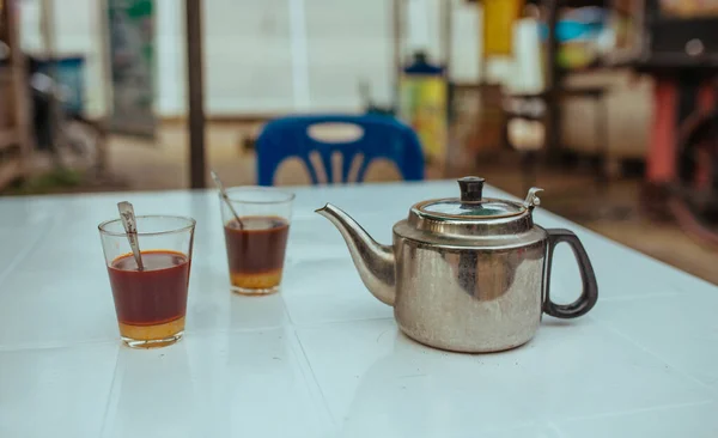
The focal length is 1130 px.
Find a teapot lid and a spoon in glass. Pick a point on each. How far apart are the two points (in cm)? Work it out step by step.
Teapot lid: pixel (472, 214), depth ~ 91.2 cm
Spoon in glass: pixel (131, 231), depth ~ 92.8 cm
Gap in the image plane ~ 27.9 cm
Depth gap = 92.8 - 91.2 = 1.6 cm
Straight-line distance = sqrt(gap in the image plane**2 + depth gap**2) = sqrt(27.9**2 + 1.6**2) = 27.9 cm
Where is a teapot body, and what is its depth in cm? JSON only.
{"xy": [469, 292], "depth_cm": 89.6}
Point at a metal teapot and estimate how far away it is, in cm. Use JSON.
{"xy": [467, 271], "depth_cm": 89.3}
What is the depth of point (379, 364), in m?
0.900
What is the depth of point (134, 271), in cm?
92.5
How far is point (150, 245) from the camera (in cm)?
94.6
